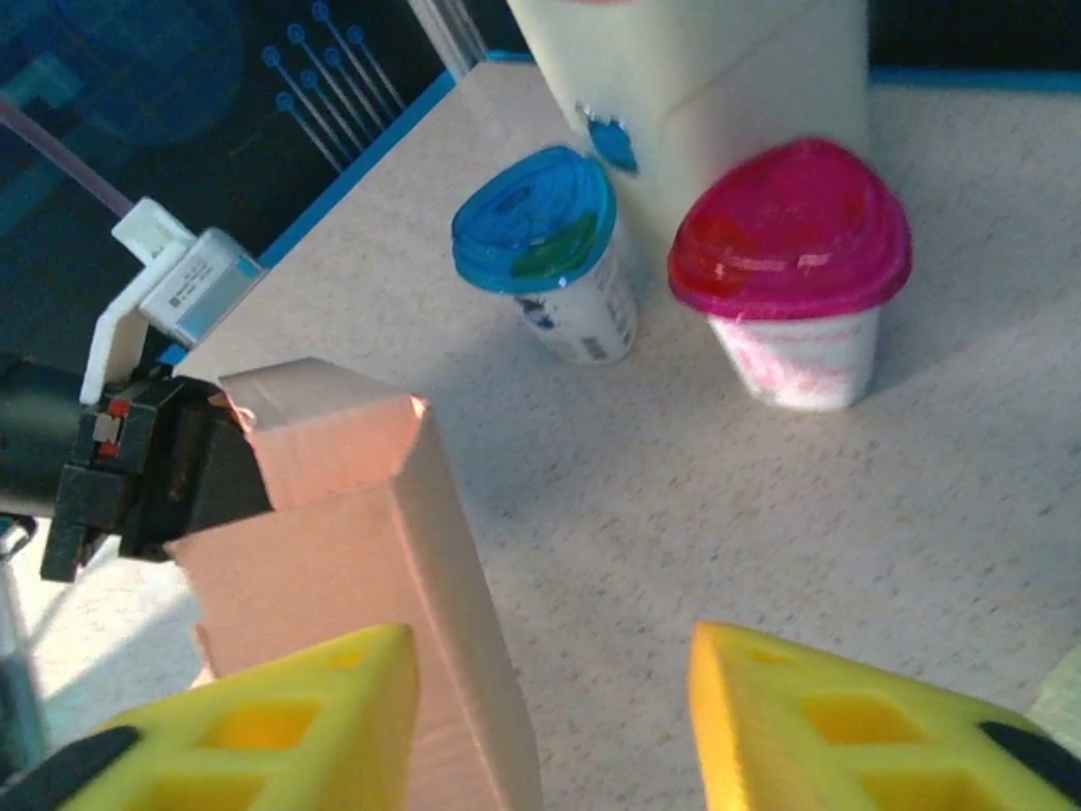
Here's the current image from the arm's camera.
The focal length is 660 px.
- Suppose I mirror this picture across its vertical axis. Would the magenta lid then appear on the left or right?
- left
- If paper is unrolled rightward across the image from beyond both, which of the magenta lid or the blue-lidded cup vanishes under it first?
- the blue-lidded cup
